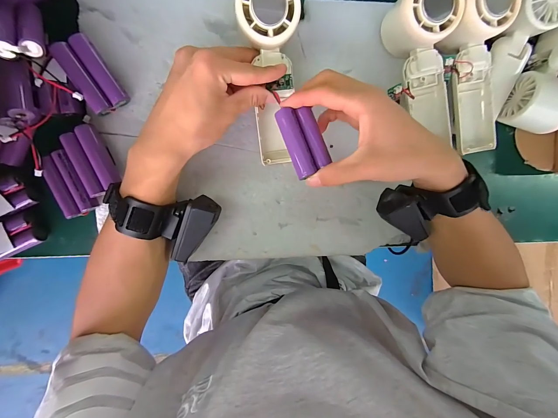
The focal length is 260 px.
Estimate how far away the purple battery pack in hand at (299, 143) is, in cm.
23.7
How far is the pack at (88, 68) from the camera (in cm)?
25.7
